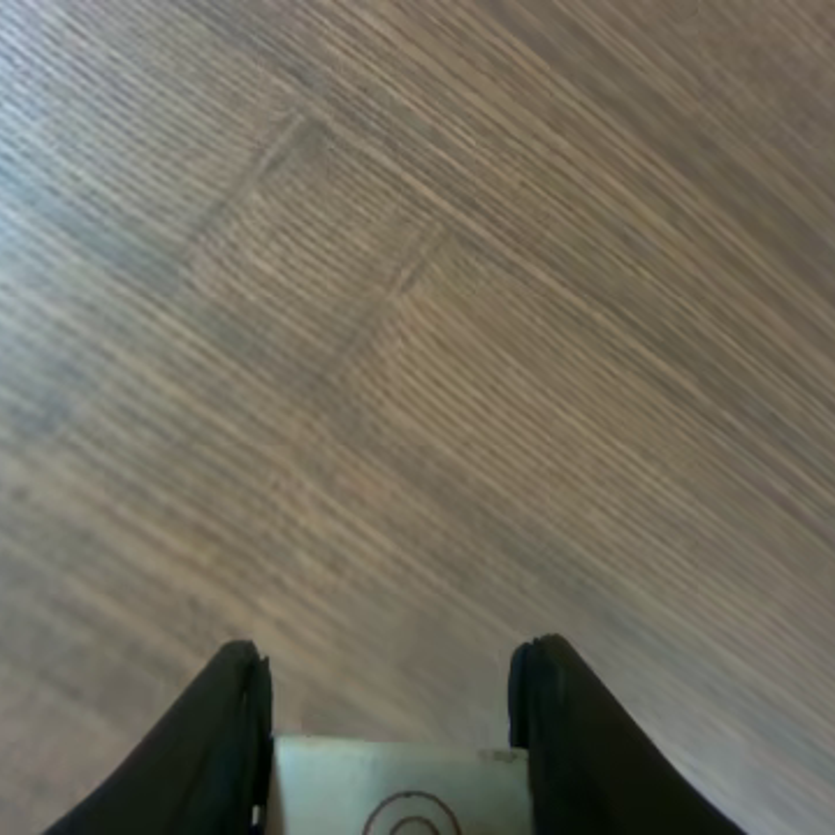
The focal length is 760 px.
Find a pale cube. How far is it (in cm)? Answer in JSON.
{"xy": [400, 787], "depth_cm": 7.8}
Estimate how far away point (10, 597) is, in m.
0.129
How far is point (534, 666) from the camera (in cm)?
8.7
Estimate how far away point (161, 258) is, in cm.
14.2
